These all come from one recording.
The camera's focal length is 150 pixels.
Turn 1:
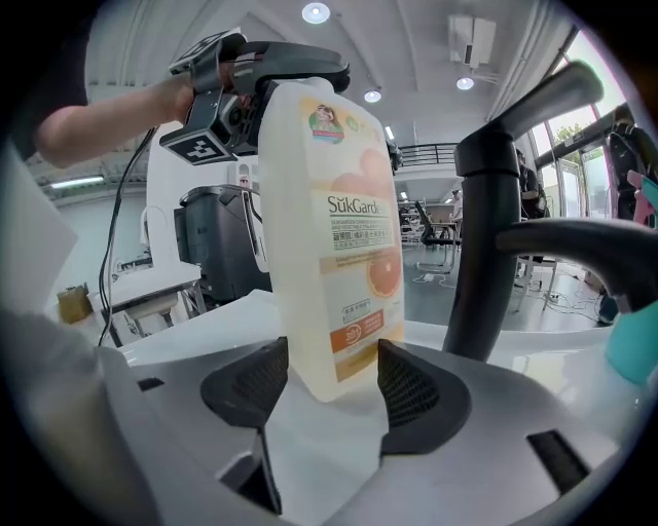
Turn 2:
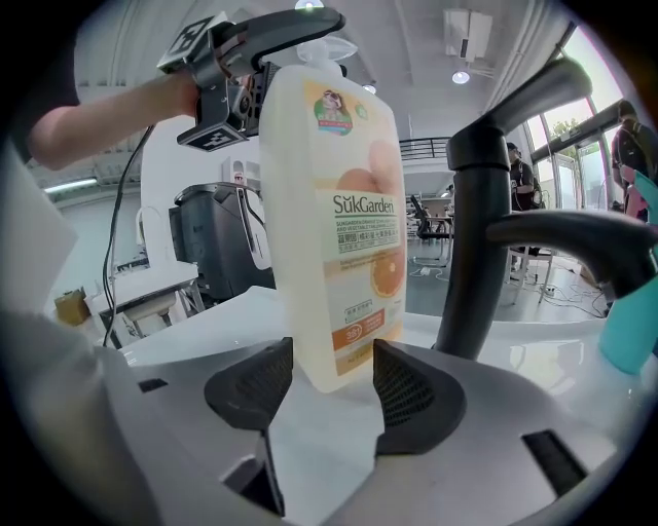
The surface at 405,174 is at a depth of 491 centimetres.
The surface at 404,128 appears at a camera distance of 446 centimetres.
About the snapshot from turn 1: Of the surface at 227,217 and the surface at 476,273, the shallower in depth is the surface at 476,273.
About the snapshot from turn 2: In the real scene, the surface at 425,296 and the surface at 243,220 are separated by 169 centimetres, point to point.
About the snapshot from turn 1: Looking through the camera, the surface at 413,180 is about 491 centimetres away.
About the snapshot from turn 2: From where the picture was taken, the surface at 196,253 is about 103 centimetres away.
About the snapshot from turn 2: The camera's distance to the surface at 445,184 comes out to 528 centimetres.
